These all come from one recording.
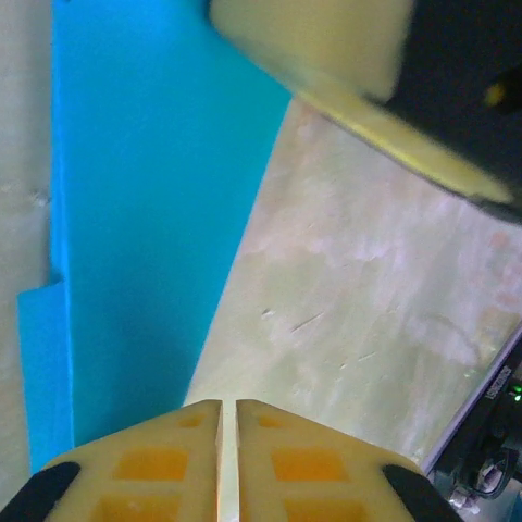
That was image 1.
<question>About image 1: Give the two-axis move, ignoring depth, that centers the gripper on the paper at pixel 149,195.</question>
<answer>1.5 cm left and 4.4 cm up, roughly.</answer>
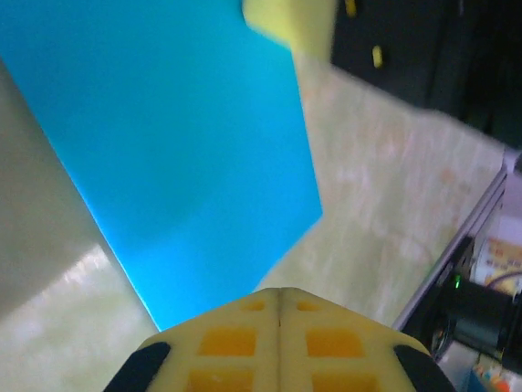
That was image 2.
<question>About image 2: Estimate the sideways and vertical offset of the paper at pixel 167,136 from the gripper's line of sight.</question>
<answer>3.6 cm left and 2.7 cm up, roughly.</answer>
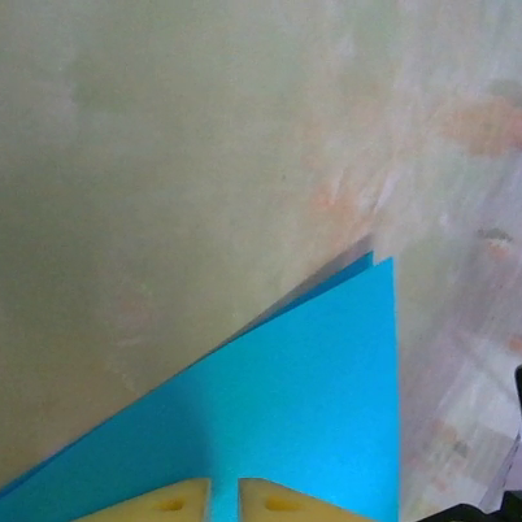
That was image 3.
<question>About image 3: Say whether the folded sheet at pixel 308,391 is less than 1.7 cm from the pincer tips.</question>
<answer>No.</answer>
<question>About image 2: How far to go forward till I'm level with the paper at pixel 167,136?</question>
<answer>Estimated 3.5 cm.</answer>
